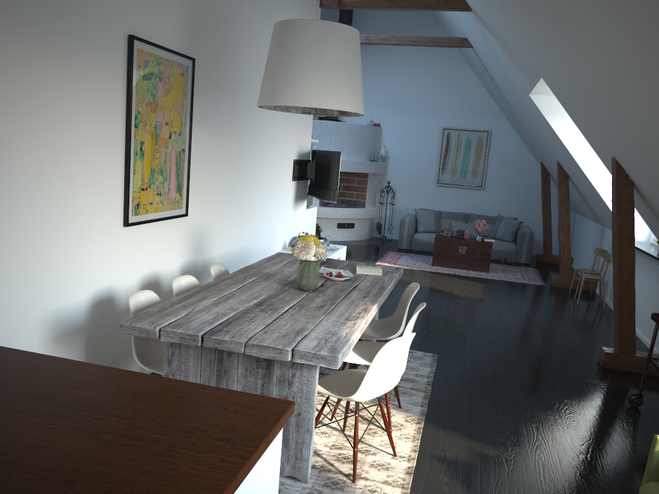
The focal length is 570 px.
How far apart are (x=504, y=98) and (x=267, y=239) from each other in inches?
206

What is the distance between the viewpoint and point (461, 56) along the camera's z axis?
1137 centimetres

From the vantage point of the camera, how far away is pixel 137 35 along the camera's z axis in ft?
11.7

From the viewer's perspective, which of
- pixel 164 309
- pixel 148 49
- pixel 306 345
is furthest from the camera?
pixel 148 49

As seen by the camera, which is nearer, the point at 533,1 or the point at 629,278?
the point at 533,1

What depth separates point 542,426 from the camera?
12.6 ft

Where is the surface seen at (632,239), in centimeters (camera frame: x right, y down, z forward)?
(261, -6, 492)

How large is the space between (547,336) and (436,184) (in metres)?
6.28

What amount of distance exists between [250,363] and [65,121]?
5.31 feet

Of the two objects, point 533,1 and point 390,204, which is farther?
point 390,204

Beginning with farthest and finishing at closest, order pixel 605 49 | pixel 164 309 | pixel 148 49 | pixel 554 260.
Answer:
1. pixel 554 260
2. pixel 148 49
3. pixel 605 49
4. pixel 164 309

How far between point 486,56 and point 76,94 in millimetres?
6487

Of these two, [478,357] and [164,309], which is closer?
[164,309]

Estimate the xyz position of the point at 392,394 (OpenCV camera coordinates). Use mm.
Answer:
(461, 1074, 4151)

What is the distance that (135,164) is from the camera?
3666 mm

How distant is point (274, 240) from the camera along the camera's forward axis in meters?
6.55

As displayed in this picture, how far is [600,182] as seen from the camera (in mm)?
6868

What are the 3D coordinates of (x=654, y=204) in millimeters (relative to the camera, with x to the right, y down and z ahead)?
(2671, -352, 4696)

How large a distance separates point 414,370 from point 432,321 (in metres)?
1.55

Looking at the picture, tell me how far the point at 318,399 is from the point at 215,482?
8.82ft

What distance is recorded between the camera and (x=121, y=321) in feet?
9.36

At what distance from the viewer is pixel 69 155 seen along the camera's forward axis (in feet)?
10.2

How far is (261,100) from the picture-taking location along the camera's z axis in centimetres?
352
